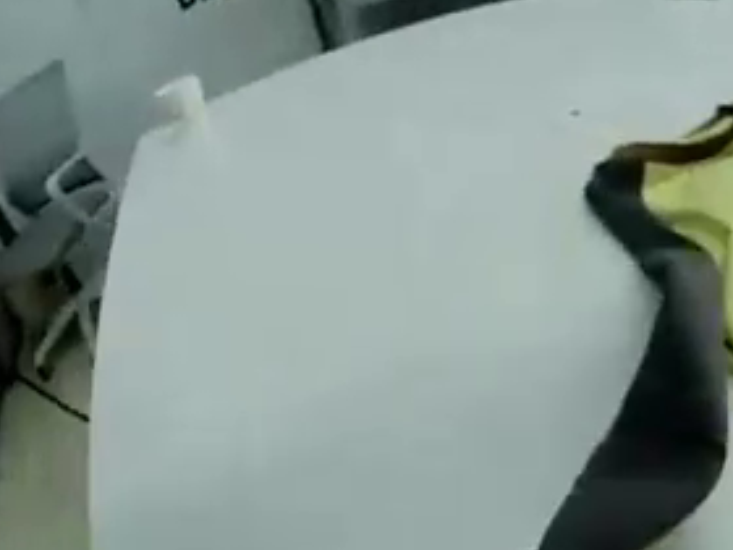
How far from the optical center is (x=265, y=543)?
243 millimetres

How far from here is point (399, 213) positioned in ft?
1.426

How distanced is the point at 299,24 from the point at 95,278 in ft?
4.670

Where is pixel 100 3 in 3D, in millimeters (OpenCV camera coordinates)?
(-1245, -1200, 2058)

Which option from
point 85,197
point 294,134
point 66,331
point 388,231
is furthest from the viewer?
point 66,331

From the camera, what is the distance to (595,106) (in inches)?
19.84

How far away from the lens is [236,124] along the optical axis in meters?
0.770

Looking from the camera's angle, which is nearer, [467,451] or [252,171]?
[467,451]

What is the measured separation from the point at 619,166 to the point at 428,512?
0.921 ft

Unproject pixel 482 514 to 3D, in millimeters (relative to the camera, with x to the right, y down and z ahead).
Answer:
(47, 103, 221)

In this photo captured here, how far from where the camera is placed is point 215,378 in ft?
1.145

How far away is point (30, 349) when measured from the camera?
206.3cm

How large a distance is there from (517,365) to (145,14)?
2.514 meters

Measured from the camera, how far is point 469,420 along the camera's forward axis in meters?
0.263

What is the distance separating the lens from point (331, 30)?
243.7 centimetres

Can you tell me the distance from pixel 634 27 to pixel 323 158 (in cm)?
52.2

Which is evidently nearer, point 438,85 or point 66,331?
point 438,85

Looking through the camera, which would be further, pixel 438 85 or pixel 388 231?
pixel 438 85

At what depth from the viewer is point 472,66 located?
0.686 metres

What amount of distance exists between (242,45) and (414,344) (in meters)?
2.448

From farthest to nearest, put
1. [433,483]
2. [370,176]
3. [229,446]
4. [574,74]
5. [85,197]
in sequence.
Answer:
[85,197] > [574,74] > [370,176] > [229,446] > [433,483]

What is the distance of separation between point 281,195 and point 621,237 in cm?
32.0

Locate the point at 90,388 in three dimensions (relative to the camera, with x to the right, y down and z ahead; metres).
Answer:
(-0.967, 0.344, 1.714)
